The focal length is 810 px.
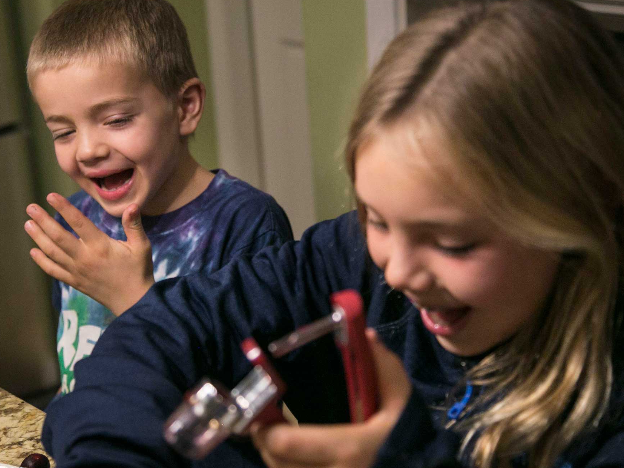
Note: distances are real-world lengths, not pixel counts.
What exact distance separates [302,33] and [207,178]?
126cm

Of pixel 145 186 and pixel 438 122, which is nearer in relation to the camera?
pixel 438 122

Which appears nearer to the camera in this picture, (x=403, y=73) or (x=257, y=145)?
(x=403, y=73)

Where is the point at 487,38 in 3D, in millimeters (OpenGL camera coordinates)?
(137, 152, -630)

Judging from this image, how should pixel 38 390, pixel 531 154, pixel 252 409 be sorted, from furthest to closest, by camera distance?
pixel 38 390, pixel 531 154, pixel 252 409

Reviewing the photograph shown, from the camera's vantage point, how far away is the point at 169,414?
0.69 meters

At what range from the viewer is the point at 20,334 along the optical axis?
2.39m

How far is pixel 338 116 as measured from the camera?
2.05m

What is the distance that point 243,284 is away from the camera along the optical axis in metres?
0.85

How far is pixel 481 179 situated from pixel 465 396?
0.81ft

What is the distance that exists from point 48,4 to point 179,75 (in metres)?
1.15

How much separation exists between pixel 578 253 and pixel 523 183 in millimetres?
99

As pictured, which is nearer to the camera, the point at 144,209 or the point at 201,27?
the point at 144,209

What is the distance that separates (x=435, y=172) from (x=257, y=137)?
2.13m

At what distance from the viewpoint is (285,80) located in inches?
101

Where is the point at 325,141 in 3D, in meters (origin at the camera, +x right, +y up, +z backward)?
(0.04, 0.24, -2.12)

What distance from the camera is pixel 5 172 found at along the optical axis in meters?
2.26

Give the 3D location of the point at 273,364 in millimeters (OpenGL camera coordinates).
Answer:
(-41, -139, -864)

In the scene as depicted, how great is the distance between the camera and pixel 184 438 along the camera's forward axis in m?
0.43

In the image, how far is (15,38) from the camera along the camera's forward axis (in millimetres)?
2235

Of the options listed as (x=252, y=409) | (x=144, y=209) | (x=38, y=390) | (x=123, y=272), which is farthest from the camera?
(x=38, y=390)

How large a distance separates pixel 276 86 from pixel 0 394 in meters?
1.78

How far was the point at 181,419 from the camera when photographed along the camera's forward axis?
1.41 ft
